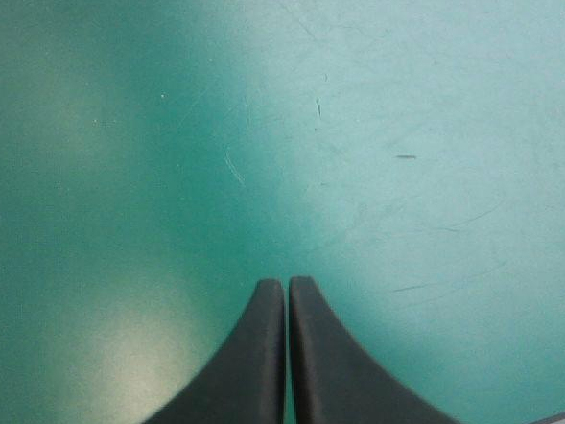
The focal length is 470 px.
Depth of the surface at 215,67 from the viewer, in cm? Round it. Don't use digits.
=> Twenty-five centimetres
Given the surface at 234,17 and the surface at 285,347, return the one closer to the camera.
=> The surface at 285,347
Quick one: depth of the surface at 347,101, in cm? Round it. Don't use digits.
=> Twenty-four centimetres
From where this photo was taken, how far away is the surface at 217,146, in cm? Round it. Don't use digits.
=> Twenty-four centimetres
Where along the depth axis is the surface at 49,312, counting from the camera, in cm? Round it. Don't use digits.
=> Twenty-four centimetres
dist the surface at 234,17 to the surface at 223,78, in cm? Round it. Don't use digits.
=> Three centimetres
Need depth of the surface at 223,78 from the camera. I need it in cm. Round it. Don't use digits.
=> Twenty-five centimetres
